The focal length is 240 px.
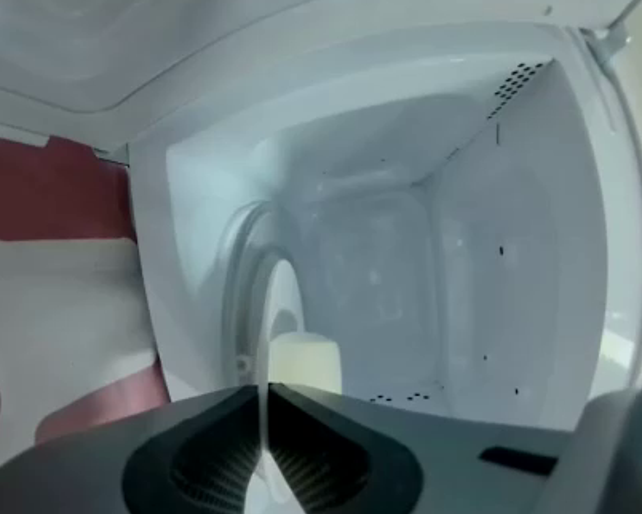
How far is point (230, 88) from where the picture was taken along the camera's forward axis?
0.251 ft

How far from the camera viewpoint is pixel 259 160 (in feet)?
0.537

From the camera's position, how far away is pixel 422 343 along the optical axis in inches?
13.11

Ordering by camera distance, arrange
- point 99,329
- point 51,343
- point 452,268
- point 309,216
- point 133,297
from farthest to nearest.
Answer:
point 309,216
point 452,268
point 133,297
point 99,329
point 51,343

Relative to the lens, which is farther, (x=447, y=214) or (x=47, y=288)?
(x=447, y=214)

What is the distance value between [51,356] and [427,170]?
33.6cm

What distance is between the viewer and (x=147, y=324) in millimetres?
111

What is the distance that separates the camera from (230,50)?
6.1 centimetres

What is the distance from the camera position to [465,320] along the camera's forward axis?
0.878ft

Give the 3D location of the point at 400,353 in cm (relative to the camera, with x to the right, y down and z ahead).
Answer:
(11.6, 13.5, 33.8)

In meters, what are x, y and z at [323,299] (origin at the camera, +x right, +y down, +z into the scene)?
(0.004, 0.061, 0.349)

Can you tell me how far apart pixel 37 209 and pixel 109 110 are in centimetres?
5.5

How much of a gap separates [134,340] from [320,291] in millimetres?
267

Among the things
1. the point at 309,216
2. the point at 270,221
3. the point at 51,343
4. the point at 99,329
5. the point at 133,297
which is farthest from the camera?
the point at 309,216

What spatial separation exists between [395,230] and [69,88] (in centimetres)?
33.8

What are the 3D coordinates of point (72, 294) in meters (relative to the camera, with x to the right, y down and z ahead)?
(-0.110, 0.017, 0.071)

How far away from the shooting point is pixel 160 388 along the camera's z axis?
0.111m

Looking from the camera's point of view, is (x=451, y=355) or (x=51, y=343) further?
(x=451, y=355)

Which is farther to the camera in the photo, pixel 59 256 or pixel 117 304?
pixel 117 304

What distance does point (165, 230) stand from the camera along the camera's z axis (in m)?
0.095

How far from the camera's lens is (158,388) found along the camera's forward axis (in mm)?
110

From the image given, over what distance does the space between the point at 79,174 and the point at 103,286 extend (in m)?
0.060

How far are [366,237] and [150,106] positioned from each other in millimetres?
296
